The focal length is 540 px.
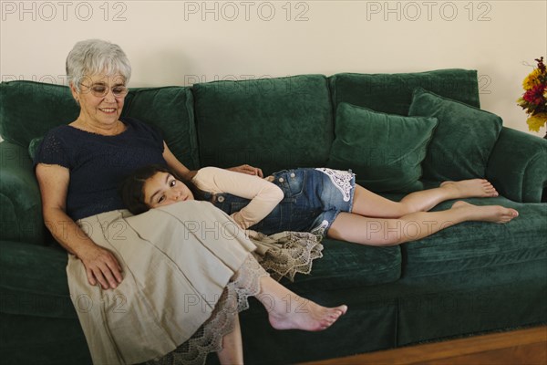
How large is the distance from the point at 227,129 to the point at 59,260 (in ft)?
3.16

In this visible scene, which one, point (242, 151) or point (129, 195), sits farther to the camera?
point (242, 151)

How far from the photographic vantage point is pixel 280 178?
6.73 ft

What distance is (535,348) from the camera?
3.78 ft

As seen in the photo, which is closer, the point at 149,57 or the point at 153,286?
the point at 153,286

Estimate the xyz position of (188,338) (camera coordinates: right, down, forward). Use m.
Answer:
(-0.25, 0.45, 1.58)

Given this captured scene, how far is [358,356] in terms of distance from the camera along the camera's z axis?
3.61 ft

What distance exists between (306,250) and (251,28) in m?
1.30

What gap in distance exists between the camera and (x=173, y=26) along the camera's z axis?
8.32ft

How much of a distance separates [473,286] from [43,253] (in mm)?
1529

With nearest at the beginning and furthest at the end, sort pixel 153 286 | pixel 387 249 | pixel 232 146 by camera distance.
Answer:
pixel 153 286
pixel 387 249
pixel 232 146

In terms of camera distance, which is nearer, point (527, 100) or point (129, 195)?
point (129, 195)

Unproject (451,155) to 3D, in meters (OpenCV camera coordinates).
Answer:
(0.80, -0.12, 2.41)

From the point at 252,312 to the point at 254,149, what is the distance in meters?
0.83

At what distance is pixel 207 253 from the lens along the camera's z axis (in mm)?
1599

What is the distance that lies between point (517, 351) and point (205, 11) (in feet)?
6.61

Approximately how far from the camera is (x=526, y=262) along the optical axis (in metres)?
2.09

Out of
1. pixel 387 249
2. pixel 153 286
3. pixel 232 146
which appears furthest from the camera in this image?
pixel 232 146

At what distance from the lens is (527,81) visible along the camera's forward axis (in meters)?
2.51

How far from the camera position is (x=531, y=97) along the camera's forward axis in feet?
8.13

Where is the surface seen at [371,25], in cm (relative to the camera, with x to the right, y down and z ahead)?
(51, -81, 280)

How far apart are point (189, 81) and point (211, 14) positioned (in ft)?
1.10

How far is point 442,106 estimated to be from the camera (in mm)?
2461
